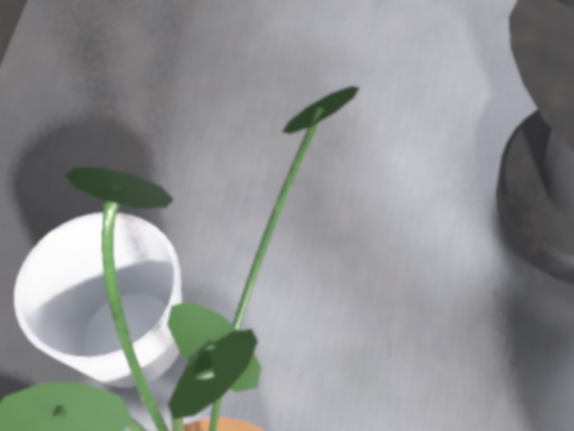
### What depth would a depth sensor at the camera report for the cup at x=79, y=301? (Unit: cm) Roughly is fine.
66cm

### Is the point at x=227, y=351 more remote from the camera than the point at x=329, y=108? Reply YES or NO.
NO

### depth from camera for the point at x=355, y=22
(Unit: cm) Roughly is fine.
77cm

### Which of the point at x=181, y=58 or the point at x=554, y=255 is the shorter distance from the camera?
the point at x=554, y=255

### Give the 3D distance separating the point at x=253, y=319 and the cup at x=79, y=301. (Unit: cm) Roughly is fine.
11cm

### Depth reading at the point at x=441, y=168? (Unit: cm) Roughly is fine.
71cm

### How much distance separates the camera from the point at x=253, y=319? (Unit: cm) Roughly is fine.
67cm

